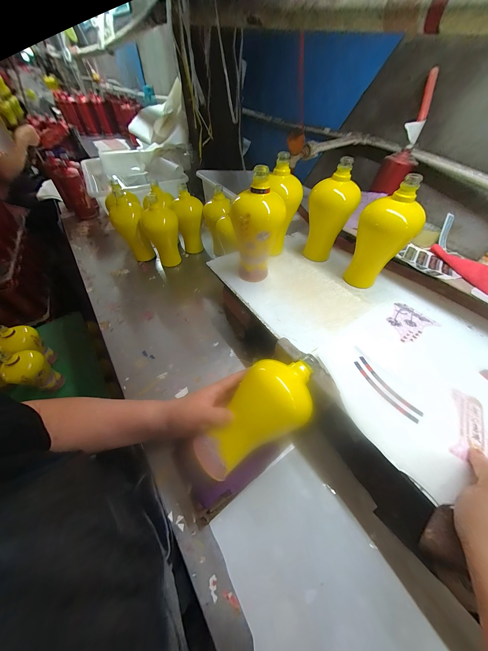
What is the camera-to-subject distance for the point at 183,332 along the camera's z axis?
0.554 metres

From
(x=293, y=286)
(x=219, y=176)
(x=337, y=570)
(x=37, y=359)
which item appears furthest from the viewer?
(x=219, y=176)

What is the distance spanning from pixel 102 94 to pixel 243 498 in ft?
5.291

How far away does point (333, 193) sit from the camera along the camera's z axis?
44.2 centimetres

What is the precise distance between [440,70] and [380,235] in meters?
0.475

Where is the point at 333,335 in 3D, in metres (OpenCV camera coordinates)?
(0.171, 0.018, 0.399)

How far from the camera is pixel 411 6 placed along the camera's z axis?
28.3 centimetres

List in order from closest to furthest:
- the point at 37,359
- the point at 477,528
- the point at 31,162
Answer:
the point at 477,528, the point at 37,359, the point at 31,162

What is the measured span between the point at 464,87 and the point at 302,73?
394mm

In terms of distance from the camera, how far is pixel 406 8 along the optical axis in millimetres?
287

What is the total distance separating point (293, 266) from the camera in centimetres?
55.0

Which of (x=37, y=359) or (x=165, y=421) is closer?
(x=165, y=421)

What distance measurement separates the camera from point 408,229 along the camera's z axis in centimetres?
38.1

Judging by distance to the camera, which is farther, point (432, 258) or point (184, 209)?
point (184, 209)

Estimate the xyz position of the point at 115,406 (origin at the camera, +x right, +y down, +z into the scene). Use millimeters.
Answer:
(-205, 129, 335)

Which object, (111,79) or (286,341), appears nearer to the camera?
(286,341)

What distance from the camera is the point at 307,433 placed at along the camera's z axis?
0.382 meters

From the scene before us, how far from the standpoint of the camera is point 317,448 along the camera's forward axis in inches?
14.75

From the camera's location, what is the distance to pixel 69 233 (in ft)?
2.665

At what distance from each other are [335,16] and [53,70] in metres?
1.641

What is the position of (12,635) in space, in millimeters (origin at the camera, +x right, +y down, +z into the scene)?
(-146, 196, 133)

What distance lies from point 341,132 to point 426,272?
568 millimetres

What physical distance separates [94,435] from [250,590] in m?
0.301
